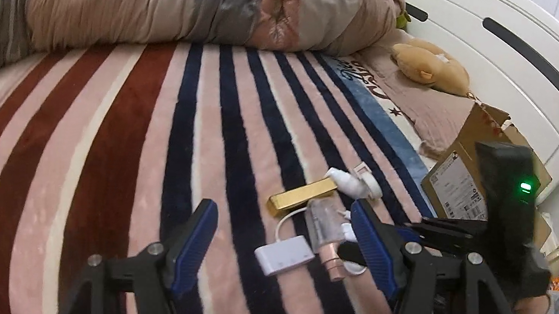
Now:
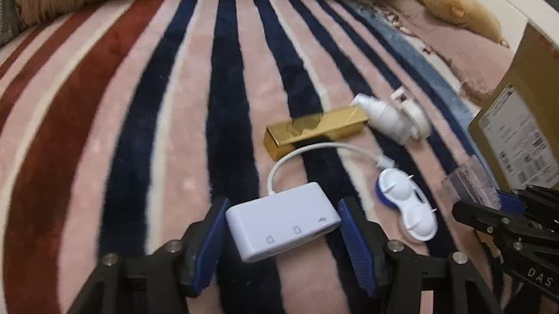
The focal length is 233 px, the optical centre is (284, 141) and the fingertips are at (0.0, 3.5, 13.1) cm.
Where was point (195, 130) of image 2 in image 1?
[219, 195]
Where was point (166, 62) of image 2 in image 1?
[187, 133]
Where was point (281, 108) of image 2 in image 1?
[276, 180]
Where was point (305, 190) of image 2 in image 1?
[296, 239]
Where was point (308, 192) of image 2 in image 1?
[298, 240]
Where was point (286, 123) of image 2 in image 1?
[282, 194]
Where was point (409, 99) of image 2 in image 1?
[368, 170]
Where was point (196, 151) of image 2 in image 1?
[221, 211]
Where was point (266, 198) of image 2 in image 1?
[274, 244]
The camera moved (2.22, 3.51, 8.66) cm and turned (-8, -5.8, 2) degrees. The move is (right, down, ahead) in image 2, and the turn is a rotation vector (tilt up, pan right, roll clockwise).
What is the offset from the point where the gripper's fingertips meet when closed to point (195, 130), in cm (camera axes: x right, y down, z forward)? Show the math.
Match in image 1: (219, 195)
Lens distortion: small
With the camera's turn undone = (219, 195) rotated by (8, 5.8, -2) degrees = (246, 162)
Shift in x = 246 - 195 = 51 px
Pixels from centre = 246 - 284 = -38 px
Depth = (focal length * move right - pixels from centre * move ahead) / shift = (233 * 2.22 - (-38) * 8.66) / 51 = (517.26 - (-329.08)) / 51 = 846.34 / 51 = 16.6 cm
Right of the camera ~ -6.7 cm
Down from the camera ~ -0.8 cm
From the fingertips = (right, down, depth) - fingertips = (-6.7, -0.8, 16.6) - (0.0, 3.5, 13.1) = (-6.7, -4.3, 3.5) cm
Between the fingers? no
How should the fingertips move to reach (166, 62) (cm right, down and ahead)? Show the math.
Match in image 1: (187, 133)
Lens distortion: too large to triangulate
Depth ~ 20.9 cm
Right of the camera ~ -12.3 cm
Down from the camera ~ -8.2 cm
From the fingertips = (right, down, depth) - fingertips = (-12.3, -8.2, 20.9) - (0.0, 3.5, 13.1) = (-12.3, -11.7, 7.8) cm
Between the fingers? no
